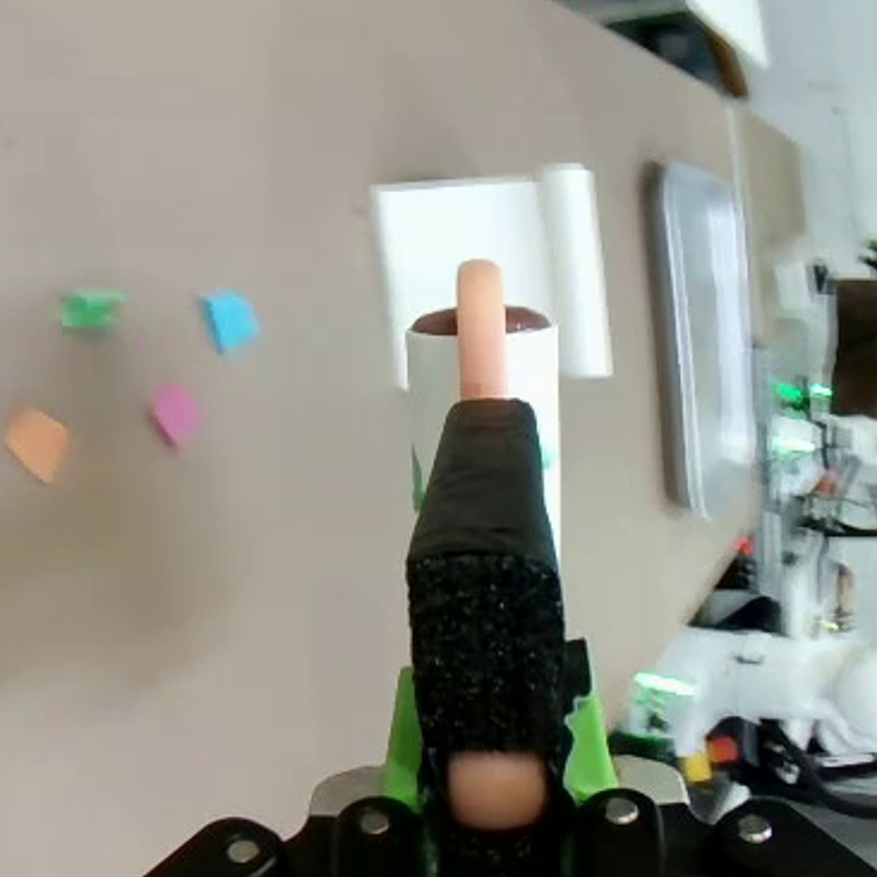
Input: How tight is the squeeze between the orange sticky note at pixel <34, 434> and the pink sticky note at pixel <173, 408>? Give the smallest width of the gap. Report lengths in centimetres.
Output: Approximately 4cm.
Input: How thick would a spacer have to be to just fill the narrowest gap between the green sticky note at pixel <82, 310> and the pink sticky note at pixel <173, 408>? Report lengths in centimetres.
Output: Approximately 3cm.
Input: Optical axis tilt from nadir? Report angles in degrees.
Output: Approximately 58 deg.
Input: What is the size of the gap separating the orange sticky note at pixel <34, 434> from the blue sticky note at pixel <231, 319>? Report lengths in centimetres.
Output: Approximately 8cm.
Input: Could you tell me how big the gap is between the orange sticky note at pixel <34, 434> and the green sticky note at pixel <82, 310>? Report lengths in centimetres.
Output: Approximately 3cm.
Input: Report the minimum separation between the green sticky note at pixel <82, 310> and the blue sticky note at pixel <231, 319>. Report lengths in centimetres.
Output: Approximately 4cm.
